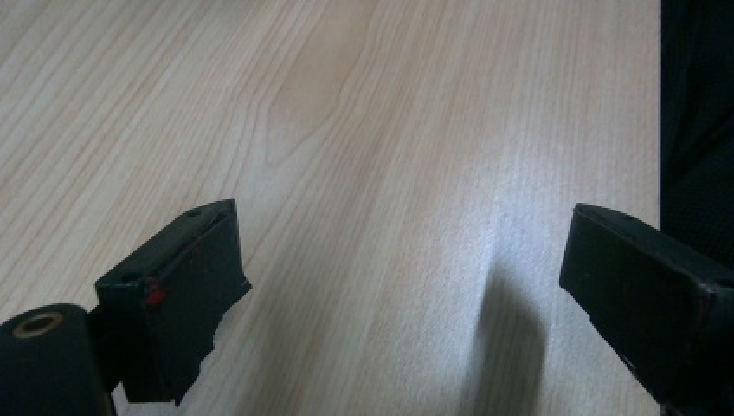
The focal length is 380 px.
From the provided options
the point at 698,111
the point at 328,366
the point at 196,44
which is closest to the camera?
the point at 328,366

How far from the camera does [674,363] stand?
62mm

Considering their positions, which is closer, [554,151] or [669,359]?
[669,359]

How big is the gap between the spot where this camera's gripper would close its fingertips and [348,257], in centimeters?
1.7

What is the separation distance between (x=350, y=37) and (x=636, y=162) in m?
0.117

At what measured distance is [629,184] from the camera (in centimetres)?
12.9

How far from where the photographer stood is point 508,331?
0.107 metres

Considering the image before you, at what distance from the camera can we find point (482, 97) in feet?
0.465

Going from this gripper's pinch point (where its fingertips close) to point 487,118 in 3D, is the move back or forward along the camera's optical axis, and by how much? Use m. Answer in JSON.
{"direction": "forward", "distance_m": 0.024}

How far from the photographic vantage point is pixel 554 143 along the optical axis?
0.134 metres

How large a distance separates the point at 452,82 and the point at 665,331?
108mm

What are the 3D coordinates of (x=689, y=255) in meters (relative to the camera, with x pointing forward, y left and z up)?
(0.065, -0.056, -0.008)

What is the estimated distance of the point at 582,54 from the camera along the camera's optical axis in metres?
0.153

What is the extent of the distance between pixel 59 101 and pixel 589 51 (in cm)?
20.6

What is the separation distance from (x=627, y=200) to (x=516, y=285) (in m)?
0.052

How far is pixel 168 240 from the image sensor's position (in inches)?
2.91

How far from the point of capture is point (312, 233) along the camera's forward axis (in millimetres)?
117

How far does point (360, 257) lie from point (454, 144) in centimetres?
5.3

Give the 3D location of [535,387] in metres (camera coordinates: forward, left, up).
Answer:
(0.101, -0.046, -0.049)

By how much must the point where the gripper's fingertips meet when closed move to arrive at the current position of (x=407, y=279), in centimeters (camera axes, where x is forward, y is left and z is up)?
(-0.1, -0.3, -1.4)

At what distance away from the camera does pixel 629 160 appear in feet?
0.435

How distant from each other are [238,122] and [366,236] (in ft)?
0.205

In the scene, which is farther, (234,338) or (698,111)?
(698,111)

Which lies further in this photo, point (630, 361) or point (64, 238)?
point (64, 238)

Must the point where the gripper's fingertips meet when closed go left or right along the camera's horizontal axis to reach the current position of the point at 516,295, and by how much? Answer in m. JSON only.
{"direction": "right", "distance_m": 0.035}

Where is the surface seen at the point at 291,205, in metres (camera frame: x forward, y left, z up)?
(0.121, 0.024, 0.001)

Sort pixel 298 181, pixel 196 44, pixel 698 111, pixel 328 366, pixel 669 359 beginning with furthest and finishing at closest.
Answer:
pixel 698 111 > pixel 196 44 > pixel 298 181 > pixel 328 366 > pixel 669 359
